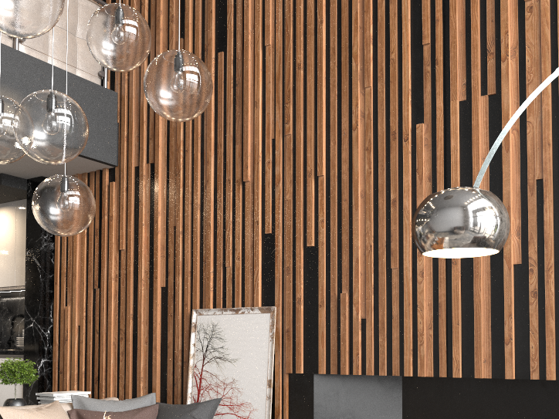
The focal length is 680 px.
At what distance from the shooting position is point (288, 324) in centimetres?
445

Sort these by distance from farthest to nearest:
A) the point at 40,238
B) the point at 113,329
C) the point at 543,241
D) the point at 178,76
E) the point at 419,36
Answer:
1. the point at 40,238
2. the point at 113,329
3. the point at 419,36
4. the point at 543,241
5. the point at 178,76

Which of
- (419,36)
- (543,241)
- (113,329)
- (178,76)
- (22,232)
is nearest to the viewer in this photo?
(178,76)

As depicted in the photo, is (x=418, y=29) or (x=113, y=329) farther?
(x=113, y=329)

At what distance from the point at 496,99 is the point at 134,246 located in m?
2.89

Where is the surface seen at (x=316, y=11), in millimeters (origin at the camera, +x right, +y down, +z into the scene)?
(249, -1298, 4782)

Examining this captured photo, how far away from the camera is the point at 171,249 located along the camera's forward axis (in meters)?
5.13

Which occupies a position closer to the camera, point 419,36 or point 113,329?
point 419,36

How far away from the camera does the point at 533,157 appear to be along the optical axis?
380 centimetres

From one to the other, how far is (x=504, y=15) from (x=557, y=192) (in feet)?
3.46

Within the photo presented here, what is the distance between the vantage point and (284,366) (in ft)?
14.5

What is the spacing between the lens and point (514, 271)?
3.75 meters

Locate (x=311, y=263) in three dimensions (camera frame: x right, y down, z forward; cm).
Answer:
(21, 36, 446)

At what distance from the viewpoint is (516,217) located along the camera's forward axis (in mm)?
3792

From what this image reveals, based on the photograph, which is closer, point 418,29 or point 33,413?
point 33,413

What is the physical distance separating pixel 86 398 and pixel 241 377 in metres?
1.04

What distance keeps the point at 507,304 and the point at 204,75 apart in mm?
2218

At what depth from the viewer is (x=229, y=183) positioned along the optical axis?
4925mm

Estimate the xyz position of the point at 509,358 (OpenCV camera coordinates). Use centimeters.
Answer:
(126, 81, 363)

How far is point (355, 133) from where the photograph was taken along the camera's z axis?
4.42 meters

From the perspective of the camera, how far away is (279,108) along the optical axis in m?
4.80

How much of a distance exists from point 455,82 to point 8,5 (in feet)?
9.38

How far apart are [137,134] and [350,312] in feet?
7.84
